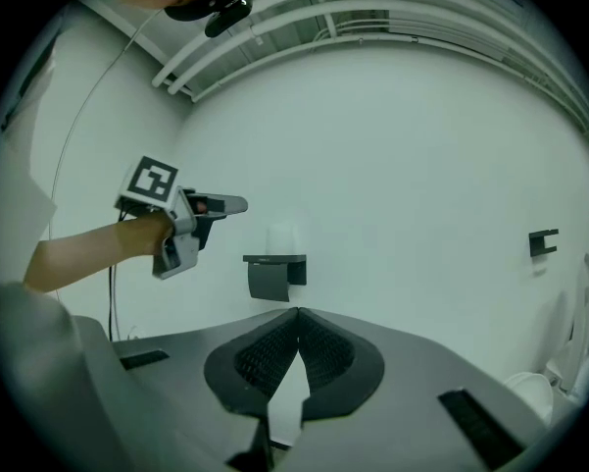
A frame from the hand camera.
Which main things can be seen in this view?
gripper jaws, an arm with a marked device, wall-mounted dark fixtures, ceiling pipes
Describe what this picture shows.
A fisheye view past dark gripper jaws shows a pale wall with dark fixtures mounted on it, while an arm with a gripper device bearing a square black-and-white marker reaches in from the left.
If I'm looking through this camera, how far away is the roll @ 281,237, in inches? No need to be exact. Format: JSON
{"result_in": 18}
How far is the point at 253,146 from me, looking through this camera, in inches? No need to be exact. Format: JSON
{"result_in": 24}
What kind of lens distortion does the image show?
strong fisheye curvature with dark corners
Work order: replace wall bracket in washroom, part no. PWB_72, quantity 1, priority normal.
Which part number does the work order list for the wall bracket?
PWB_72
